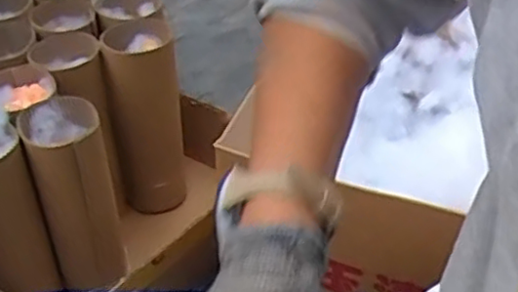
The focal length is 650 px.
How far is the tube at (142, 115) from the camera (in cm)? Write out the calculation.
Endpoints: (133, 20), (158, 213)
Real span ≈ 28.1 cm
Span in the image = √((158 − 133)² + (213 − 20)²) = 195 px
Distance = focal length × real span / span in the image = 650 × 28.1 / 195 = 93.7 cm
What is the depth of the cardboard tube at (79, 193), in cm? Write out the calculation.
Endpoints: (50, 99), (108, 289)
Real span ≈ 24.4 cm
Span in the image = √((108 − 50)² + (289 − 99)²) = 199 px
Distance = focal length × real span / span in the image = 650 × 24.4 / 199 = 79.7 cm
